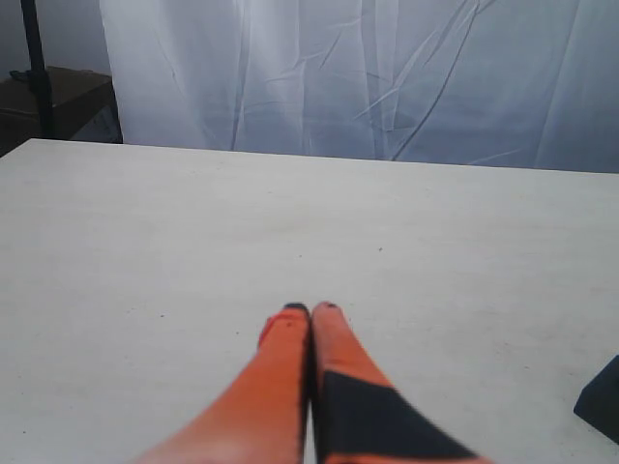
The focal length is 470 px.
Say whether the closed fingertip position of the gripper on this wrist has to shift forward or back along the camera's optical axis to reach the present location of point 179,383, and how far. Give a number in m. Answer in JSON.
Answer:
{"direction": "forward", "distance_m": 0.218}

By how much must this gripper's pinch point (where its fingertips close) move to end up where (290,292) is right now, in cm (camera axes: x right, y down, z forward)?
(-1.7, 4.2, 31.0)

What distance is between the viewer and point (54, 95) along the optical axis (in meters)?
0.87

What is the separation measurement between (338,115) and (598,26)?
413mm

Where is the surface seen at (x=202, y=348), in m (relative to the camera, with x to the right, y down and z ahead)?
(-0.081, 0.106, 0.368)

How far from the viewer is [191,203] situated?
1.844ft

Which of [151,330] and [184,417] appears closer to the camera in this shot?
[184,417]

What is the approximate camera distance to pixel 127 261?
1.502ft

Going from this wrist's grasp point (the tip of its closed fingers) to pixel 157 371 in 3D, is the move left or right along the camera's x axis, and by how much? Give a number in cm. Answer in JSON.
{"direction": "left", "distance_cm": 11.0}

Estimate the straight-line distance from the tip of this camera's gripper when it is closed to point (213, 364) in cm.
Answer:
25.9

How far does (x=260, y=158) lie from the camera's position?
27.17 inches

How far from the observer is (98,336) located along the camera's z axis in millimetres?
374

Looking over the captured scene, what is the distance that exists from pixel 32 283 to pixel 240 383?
0.42 meters

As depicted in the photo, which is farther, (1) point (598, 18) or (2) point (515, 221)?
(1) point (598, 18)

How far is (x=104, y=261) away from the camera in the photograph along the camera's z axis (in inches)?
18.02

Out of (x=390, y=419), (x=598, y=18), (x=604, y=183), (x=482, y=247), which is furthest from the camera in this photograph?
(x=598, y=18)

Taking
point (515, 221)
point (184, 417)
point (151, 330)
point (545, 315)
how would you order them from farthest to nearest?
1. point (515, 221)
2. point (545, 315)
3. point (151, 330)
4. point (184, 417)

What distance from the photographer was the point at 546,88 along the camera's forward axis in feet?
2.54

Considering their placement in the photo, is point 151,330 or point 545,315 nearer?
point 151,330

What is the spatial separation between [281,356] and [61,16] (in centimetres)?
101.5

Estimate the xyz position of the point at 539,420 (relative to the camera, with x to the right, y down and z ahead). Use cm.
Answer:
(15.7, 14.2, 32.7)

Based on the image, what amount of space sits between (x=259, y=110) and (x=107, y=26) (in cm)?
26.2

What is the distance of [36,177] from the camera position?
60.3 centimetres

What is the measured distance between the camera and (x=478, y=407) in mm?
333

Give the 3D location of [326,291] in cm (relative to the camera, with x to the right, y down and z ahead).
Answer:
(1.7, 7.4, 43.3)

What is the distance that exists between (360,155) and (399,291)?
0.45 metres

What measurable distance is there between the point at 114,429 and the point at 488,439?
0.788ft
